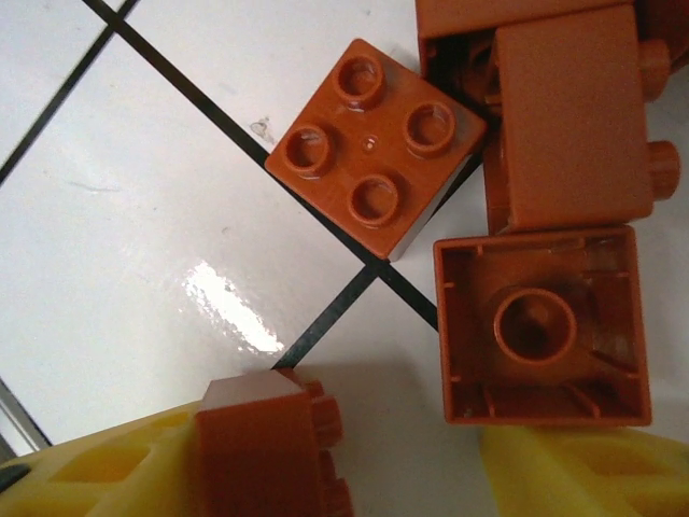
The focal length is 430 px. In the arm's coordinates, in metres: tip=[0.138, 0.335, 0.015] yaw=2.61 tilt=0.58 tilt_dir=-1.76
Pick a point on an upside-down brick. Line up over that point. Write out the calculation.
Upside-down brick: at (542, 325)
Where the gripper would land: (353, 420)
Error right in the image ≈ 0.038 m
Error up in the image ≈ 0.021 m
Image right, in the arm's axes = (cos(yaw), sin(yaw)) = (cos(2.61), sin(2.61)) = (-0.862, 0.507)
Image up, in the arm's axes = (-sin(yaw), cos(yaw)) = (-0.507, -0.862)
Move = error right · image right + error up · image up = 0.038 · (-0.862, 0.507) + 0.021 · (-0.507, -0.862) = (-0.043, 0.001) m
Target = tip + move = (0.138, 0.335) + (-0.043, 0.001) = (0.095, 0.336) m
Length of the move = √((-0.043)² + 0.001²) = 0.043 m
Lined up before moving (within 0.02 m)? 0.043 ≥ 0.02, so no
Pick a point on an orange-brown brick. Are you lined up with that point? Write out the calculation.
Orange-brown brick: at (268, 446)
Where the gripper would land: (353, 420)
Error right in the image ≈ -0.009 m
Error up in the image ≈ 0.002 m
Image right, in the arm's axes = (cos(yaw), sin(yaw)) = (cos(2.61), sin(2.61)) = (-0.862, 0.507)
Image up, in the arm's axes = (-sin(yaw), cos(yaw)) = (-0.507, -0.862)
Move = error right · image right + error up · image up = -0.009 · (-0.862, 0.507) + 0.002 · (-0.507, -0.862) = (0.007, -0.006) m
Target = tip + move = (0.138, 0.335) + (0.007, -0.006) = (0.145, 0.329) m
Length of the move = √(0.007² + (-0.006)²) = 0.009 m
Lined up (within 0.02 m)? 0.009 < 0.02, so yes
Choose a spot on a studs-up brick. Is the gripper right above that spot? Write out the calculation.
Studs-up brick: at (374, 148)
Where the gripper would land: (353, 420)
Error right in the image ≈ 0.009 m
Error up in the image ≈ 0.054 m
Image right, in the arm's axes = (cos(yaw), sin(yaw)) = (cos(2.61), sin(2.61)) = (-0.862, 0.507)
Image up, in the arm's axes = (-sin(yaw), cos(yaw)) = (-0.507, -0.862)
Move = error right · image right + error up · image up = 0.009 · (-0.862, 0.507) + 0.054 · (-0.507, -0.862) = (-0.035, -0.042) m
Target = tip + move = (0.138, 0.335) + (-0.035, -0.042) = (0.103, 0.293) m
Length of the move = √((-0.035)² + (-0.042)²) = 0.055 m
Lined up (within 0.02 m)? 0.055 ≥ 0.02, so no
